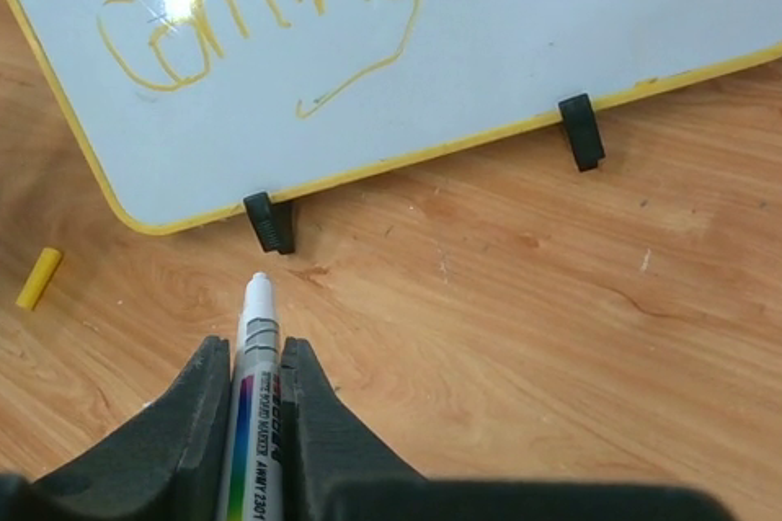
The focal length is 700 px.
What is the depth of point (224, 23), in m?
0.334
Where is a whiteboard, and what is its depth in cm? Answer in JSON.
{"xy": [302, 28], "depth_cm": 32.7}
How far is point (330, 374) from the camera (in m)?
0.345
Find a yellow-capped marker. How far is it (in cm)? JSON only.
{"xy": [48, 263], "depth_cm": 44.9}
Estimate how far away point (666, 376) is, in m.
0.283
